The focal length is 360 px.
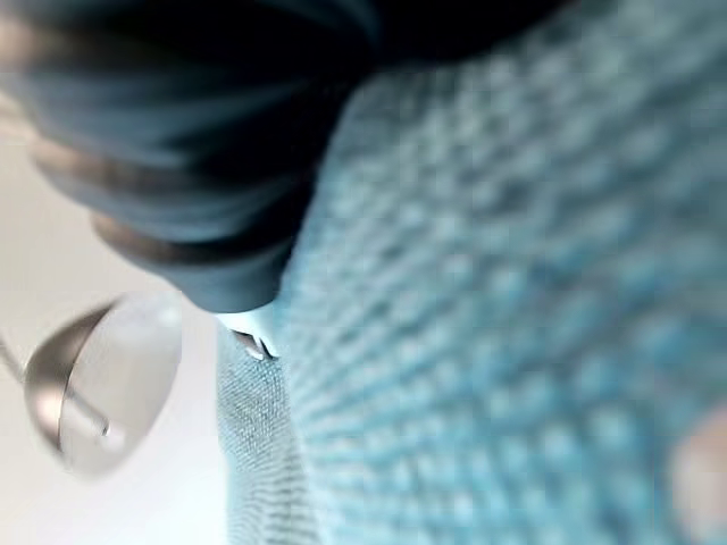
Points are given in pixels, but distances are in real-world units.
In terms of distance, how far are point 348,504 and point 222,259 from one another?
5.4 cm

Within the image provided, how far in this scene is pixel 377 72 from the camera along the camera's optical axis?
0.205 feet

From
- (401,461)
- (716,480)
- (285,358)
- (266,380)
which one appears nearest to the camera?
(716,480)

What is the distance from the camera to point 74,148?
5.7cm

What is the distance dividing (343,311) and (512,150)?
1.47 inches

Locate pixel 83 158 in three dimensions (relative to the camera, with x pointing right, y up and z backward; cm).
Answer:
(-4.4, 2.2, -6.0)

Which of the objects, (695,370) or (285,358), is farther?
(285,358)

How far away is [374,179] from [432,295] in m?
0.023

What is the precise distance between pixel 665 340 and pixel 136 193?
0.078 m

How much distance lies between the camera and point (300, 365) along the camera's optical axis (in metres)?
0.078

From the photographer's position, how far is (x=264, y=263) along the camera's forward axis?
79 millimetres

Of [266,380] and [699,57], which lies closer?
[699,57]

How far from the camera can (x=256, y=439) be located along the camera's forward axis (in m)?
0.112

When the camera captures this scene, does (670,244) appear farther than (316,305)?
No

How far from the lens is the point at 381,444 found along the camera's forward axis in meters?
0.061

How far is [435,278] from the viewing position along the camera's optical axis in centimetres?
5.3

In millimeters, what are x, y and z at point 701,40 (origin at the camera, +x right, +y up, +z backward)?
(39, 27, -38)

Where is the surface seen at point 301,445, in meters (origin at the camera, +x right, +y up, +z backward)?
(-0.010, -0.034, -0.079)

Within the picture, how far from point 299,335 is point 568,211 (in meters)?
0.054

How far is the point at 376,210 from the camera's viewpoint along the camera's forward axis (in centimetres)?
6.2

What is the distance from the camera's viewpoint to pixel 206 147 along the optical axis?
56 millimetres

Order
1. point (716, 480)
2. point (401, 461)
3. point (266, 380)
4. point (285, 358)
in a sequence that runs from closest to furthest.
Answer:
point (716, 480)
point (401, 461)
point (285, 358)
point (266, 380)

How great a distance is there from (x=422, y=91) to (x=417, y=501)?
0.063m
